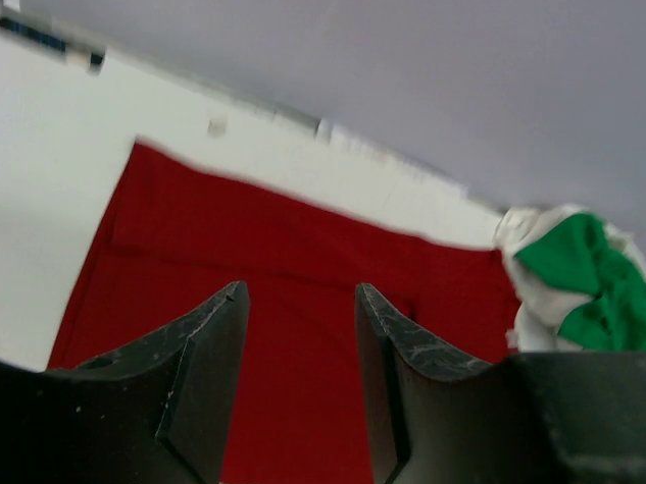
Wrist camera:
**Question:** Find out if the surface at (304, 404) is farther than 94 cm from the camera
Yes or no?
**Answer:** No

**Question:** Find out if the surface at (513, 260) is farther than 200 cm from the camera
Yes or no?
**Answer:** No

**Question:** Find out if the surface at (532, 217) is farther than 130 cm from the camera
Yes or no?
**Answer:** No

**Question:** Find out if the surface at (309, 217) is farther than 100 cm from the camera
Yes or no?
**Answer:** No

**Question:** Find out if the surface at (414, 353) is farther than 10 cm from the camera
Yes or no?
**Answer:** No

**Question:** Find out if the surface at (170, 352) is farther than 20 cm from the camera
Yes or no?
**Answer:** No

